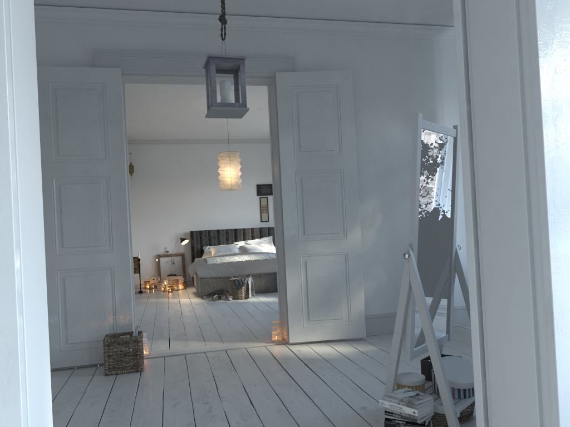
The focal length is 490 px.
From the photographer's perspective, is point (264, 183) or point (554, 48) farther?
point (264, 183)

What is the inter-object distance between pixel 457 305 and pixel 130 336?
2.96 m

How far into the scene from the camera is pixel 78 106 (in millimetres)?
3855

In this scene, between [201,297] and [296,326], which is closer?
[296,326]

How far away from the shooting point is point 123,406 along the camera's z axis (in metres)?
2.91

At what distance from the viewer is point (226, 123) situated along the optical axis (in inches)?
328

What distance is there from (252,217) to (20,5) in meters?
8.76

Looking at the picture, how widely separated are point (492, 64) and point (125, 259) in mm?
3169

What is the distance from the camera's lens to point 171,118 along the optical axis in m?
7.76

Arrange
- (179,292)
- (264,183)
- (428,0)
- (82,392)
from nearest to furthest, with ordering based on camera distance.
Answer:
(82,392), (428,0), (179,292), (264,183)

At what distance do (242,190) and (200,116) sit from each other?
7.98 feet

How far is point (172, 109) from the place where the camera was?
23.5ft

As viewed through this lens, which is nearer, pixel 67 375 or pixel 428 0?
pixel 67 375

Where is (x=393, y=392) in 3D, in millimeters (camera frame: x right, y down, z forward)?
(487, 767, 2221)

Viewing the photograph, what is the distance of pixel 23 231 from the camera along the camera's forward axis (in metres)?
1.09

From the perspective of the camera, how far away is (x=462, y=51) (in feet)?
5.35

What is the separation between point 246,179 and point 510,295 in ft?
28.3

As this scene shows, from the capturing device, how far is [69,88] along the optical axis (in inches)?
152

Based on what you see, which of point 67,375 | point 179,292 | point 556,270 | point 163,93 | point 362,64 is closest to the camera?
point 556,270

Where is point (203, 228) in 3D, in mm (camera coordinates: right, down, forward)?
(-1598, 122, 9673)

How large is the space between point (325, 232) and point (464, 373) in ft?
6.96

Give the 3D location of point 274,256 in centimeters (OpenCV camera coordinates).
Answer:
(-17, 53, 782)

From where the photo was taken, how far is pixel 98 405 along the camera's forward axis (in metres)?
2.95
